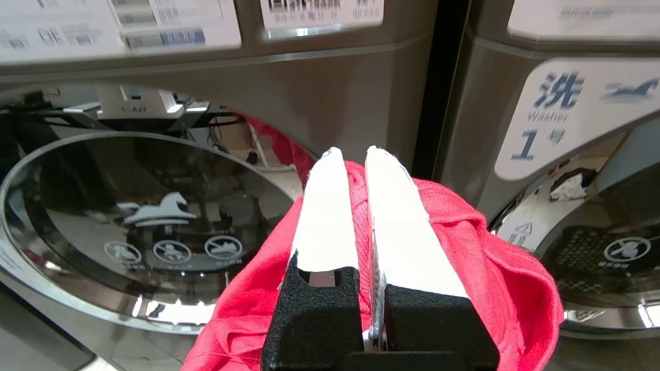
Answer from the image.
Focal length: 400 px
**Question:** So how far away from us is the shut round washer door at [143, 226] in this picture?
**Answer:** 53.8 centimeters

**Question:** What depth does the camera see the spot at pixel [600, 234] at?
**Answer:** 53.0 centimeters

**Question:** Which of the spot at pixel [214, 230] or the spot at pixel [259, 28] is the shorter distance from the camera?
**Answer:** The spot at pixel [259, 28]

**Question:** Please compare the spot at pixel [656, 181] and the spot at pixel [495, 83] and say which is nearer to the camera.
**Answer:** The spot at pixel [495, 83]

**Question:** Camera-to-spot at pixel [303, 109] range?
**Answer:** 39.2 centimeters

